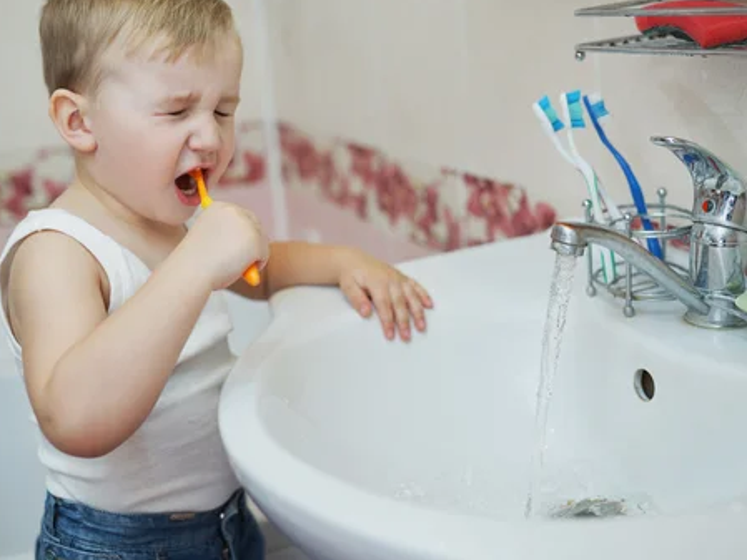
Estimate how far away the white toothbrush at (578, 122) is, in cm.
82.6
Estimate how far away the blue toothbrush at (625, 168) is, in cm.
81.3
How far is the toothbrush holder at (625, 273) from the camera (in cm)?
82.1
